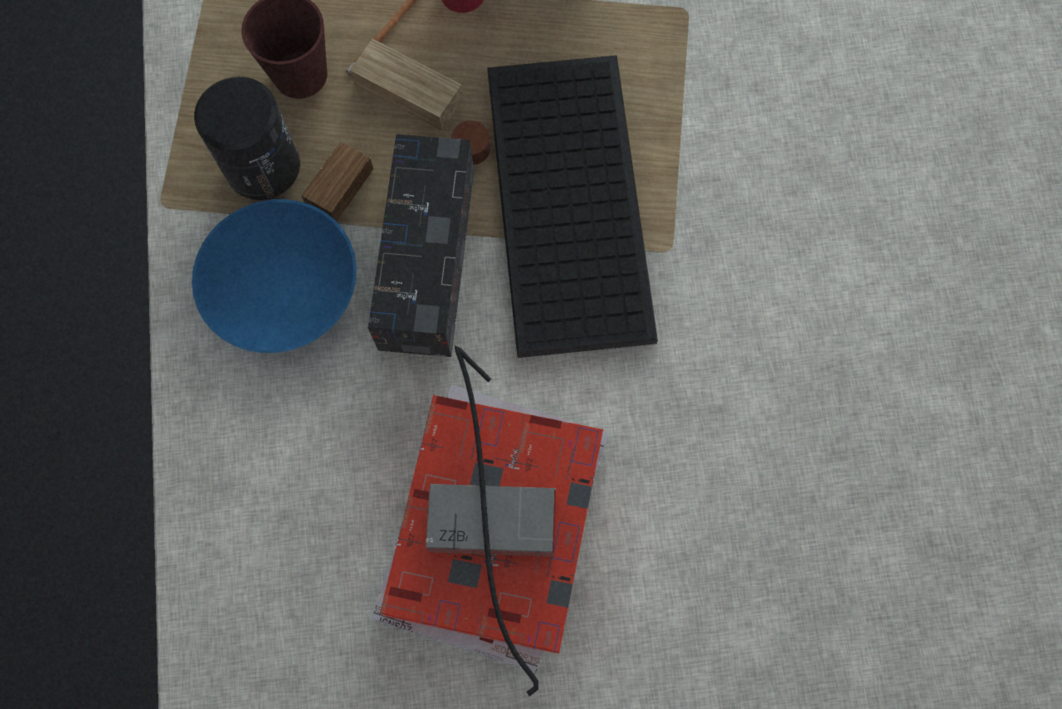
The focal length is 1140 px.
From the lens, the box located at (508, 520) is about ninety-four centimetres away.
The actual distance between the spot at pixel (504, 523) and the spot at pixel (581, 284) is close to twenty-five centimetres.
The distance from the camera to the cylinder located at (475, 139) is one hundred ten centimetres.
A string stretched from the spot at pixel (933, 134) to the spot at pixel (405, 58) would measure fifty-three centimetres.
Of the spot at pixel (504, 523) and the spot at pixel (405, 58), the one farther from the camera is the spot at pixel (405, 58).
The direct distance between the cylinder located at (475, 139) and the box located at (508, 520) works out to thirty-eight centimetres.
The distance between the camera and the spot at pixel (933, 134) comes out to one hundred twelve centimetres.
